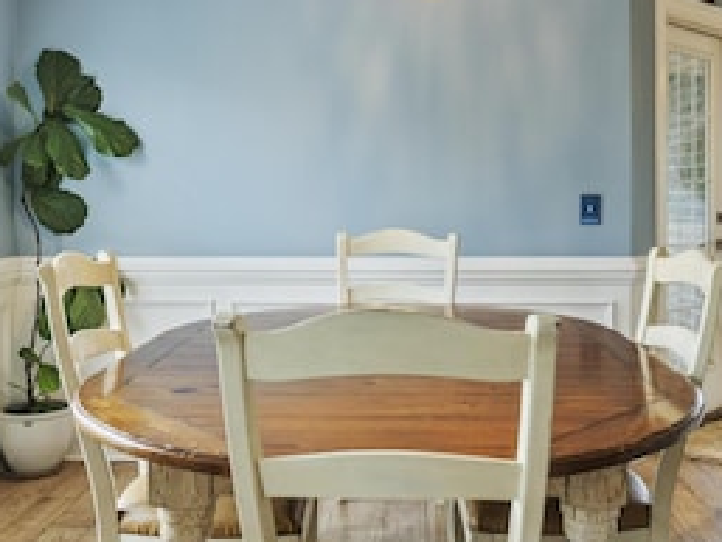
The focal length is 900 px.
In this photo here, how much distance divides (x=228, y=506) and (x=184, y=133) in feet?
7.53

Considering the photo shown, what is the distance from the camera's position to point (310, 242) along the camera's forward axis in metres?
4.06

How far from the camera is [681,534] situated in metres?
3.18

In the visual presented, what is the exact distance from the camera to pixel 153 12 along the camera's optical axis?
4.00 metres

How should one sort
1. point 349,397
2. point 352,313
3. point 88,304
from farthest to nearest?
point 88,304, point 349,397, point 352,313

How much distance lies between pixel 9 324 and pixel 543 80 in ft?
8.46

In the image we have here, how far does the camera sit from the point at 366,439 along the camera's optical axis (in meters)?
1.55

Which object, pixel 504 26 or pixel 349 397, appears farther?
pixel 504 26

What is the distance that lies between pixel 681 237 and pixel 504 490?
3.58m

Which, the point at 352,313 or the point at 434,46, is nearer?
the point at 352,313

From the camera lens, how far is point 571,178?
13.0 feet

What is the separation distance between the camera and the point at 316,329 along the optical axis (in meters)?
1.23

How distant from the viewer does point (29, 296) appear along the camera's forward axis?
13.5ft

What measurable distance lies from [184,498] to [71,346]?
77 centimetres

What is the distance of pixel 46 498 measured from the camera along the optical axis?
3.65 metres

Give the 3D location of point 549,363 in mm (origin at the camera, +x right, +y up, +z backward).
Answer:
(258, -123, -1227)

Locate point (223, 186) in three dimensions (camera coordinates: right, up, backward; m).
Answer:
(-0.61, 0.39, -4.06)

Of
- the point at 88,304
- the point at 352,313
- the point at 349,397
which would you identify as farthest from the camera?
the point at 88,304

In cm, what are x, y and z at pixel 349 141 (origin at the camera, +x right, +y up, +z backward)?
(-4, 59, -401)

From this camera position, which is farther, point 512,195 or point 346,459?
point 512,195

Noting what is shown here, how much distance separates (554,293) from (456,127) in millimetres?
860

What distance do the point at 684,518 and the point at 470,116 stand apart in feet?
6.07

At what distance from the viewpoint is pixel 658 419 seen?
1.60m
